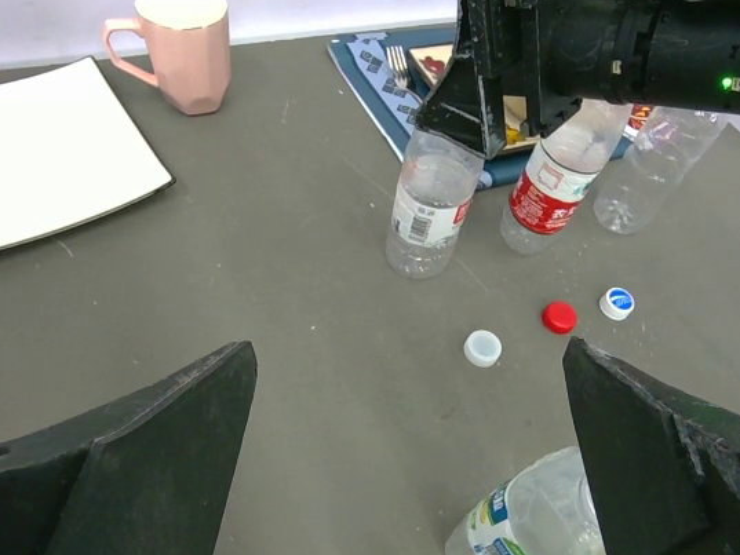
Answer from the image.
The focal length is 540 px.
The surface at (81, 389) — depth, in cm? The surface at (81, 389) sits 42.1 cm from the camera.
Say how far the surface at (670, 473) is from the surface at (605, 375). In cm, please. The straight-line distance between the surface at (670, 473) and the surface at (605, 375) is 3.2 cm.
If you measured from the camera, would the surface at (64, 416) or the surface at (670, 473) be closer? For the surface at (64, 416) versus the surface at (670, 473), closer to the camera is the surface at (670, 473).
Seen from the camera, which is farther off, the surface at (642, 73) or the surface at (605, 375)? In terms of distance to the camera, between the surface at (642, 73) and the surface at (605, 375) the larger belongs to the surface at (642, 73).
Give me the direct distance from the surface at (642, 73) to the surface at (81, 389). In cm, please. The surface at (642, 73) and the surface at (81, 389) sit about 43.6 cm from each other.
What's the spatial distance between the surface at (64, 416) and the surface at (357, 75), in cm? The real-world distance between the surface at (64, 416) and the surface at (357, 75) is approximately 50.5 cm.
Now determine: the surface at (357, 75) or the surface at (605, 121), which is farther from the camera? For the surface at (357, 75) versus the surface at (605, 121), the deeper object is the surface at (357, 75).
